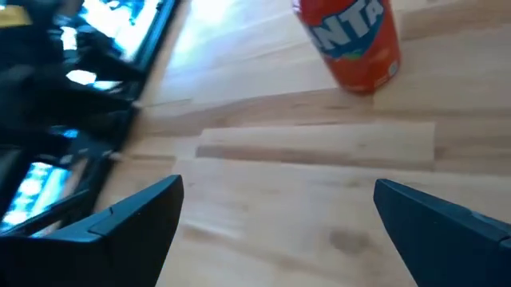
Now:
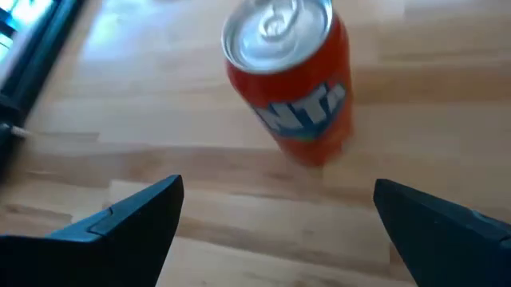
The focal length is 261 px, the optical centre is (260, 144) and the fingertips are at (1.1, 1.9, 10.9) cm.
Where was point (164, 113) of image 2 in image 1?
[242, 75]
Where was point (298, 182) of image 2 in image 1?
[352, 109]
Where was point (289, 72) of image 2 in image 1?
out of view
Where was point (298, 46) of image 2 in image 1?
out of view
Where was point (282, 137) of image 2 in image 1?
[335, 59]
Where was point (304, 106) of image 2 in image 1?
[349, 18]
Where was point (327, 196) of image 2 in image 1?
[379, 115]
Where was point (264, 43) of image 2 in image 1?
out of view
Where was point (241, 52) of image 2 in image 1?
out of view
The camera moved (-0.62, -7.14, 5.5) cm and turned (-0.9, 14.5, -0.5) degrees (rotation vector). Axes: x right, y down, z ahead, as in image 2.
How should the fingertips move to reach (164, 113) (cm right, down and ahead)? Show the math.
Same point in image 1: (242, 75)
Lens distortion: small
Corrected for the turn = (242, 75) rotated by (0.9, -14.5, 0.5) degrees = (173, 66)
Parallax in y = 66 - 113 = -47 px
Pixels from centre = 66 - 144 = -78 px
Depth = (focal length × move down - pixels from centre × move ahead) / parallax = (261 × (-7.14) - (-78) × 5.5) / (-47) = (-1863.54 - (-429)) / (-47) = -1434.54 / (-47) = 30.5 cm
Right of the camera = (x - centre x) × depth / focal length = (164 - 260) × 30.5 / 261 = -11.2 cm
Down from the camera = (y - centre y) × depth / focal length = (113 - 144) × 30.5 / 261 = -3.6 cm
From the fingertips = (right, down, depth) - fingertips = (-11.2, -3.6, 30.5) - (1.1, 1.9, 10.9) = (-12.3, -5.5, 19.6) cm
Would the fingertips close on that exact spot? no
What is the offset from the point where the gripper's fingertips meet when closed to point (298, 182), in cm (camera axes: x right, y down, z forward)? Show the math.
Same point in image 1: (352, 109)
Lens distortion: small
Corrected for the turn = (352, 109) rotated by (0.9, -14.5, 0.5) degrees = (283, 107)
Parallax in y = 107 - 182 = -75 px
Pixels from centre = 107 - 144 = -37 px
Depth = (focal length × move down - pixels from centre × move ahead) / parallax = (261 × (-7.14) - (-37) × 5.5) / (-75) = (-1863.54 - (-203.5)) / (-75) = -1660.04 / (-75) = 22.1 cm
Right of the camera = (x - centre x) × depth / focal length = (298 - 260) × 22.1 / 261 = 3.2 cm
Down from the camera = (y - centre y) × depth / focal length = (182 - 144) × 22.1 / 261 = 3.2 cm
From the fingertips = (right, down, depth) - fingertips = (3.2, 3.2, 22.1) - (1.1, 1.9, 10.9) = (2.1, 1.3, 11.2) cm
Would the fingertips close on that exact spot? no
